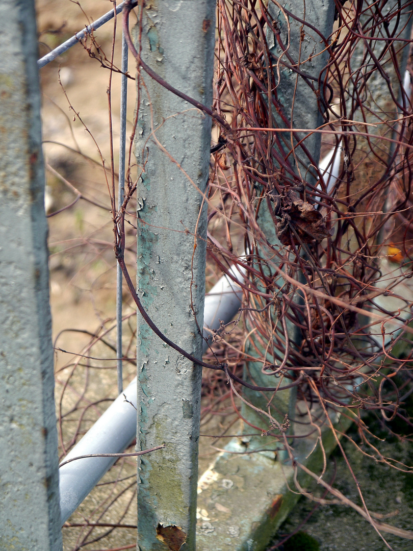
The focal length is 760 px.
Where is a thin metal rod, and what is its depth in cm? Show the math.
Position in the image: (122, 199)
Opposite edges: (119, 392), (124, 36)
Size in the image = sqrt((124 - 119)^2 + (392 - 36)^2) = 356 px
Physical size: about 33.8 cm
Distance from the camera = focal length * physical size / size in the image = 760 * 33.8 / 356 = 72.2 cm
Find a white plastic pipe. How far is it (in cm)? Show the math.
Position in the image: (125, 412)
Opposite edges: (61, 514), (241, 271)
Size in the image = sqrt((241 - 61)^2 + (514 - 271)^2) = 302 px
Physical size: about 31.1 cm
Distance from the camera = focal length * physical size / size in the image = 760 * 31.1 / 302 = 78.3 cm
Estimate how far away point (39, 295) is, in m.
0.577
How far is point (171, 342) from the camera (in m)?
0.713
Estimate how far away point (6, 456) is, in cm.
61.4
